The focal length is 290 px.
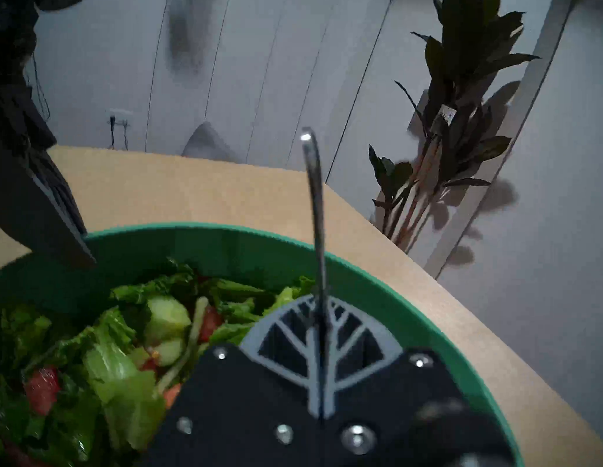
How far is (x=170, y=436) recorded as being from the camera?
2.19 inches

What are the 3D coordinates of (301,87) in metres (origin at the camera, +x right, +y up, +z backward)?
(-0.014, 1.245, -2.329)

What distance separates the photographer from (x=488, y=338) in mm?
291

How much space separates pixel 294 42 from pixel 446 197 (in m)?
1.733

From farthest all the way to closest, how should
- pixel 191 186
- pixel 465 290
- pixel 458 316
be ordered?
pixel 465 290 → pixel 191 186 → pixel 458 316

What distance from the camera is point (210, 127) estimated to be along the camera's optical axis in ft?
7.185

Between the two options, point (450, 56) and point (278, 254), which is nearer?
point (278, 254)

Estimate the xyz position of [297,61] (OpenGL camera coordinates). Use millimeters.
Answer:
(-44, 1401, -2190)

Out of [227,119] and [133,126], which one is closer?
[133,126]

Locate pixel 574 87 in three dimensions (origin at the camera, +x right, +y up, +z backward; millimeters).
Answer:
(1168, 620, -917)

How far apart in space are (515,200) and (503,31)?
74.3cm

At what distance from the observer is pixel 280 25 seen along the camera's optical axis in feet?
6.484

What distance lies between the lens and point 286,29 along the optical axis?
2011 millimetres

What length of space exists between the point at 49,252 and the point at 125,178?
30.9 centimetres

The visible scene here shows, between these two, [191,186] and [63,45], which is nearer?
[191,186]

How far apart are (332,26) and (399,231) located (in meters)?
1.765

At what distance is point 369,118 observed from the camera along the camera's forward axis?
201.7cm

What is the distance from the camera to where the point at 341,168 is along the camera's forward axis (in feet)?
7.553

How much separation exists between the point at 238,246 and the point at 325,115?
2.235 meters

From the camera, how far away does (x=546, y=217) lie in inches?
42.27

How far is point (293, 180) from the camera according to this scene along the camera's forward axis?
556mm

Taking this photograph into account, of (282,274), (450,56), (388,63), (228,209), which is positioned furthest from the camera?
(388,63)

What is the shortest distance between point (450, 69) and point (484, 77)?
14.5 centimetres
